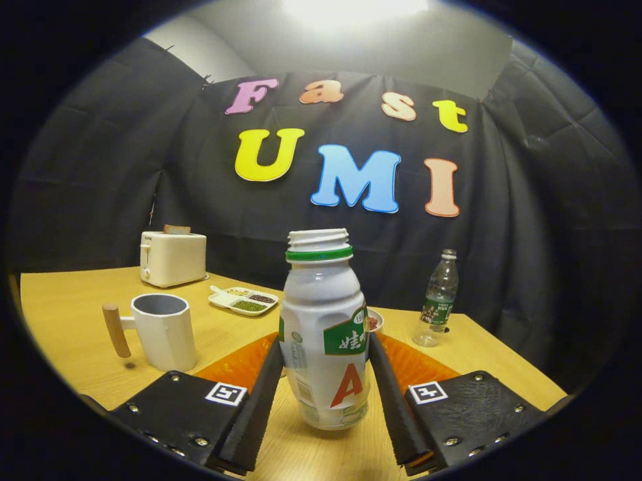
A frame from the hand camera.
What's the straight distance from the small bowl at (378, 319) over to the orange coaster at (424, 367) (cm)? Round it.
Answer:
approximately 39 cm
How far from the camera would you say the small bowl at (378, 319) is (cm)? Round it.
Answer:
approximately 45 cm
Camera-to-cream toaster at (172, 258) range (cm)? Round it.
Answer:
approximately 57 cm
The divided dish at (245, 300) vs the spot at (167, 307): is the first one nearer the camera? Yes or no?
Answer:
no
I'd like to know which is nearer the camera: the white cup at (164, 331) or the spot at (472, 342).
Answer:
the white cup at (164, 331)
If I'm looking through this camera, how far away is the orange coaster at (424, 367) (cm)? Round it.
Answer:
approximately 8 cm
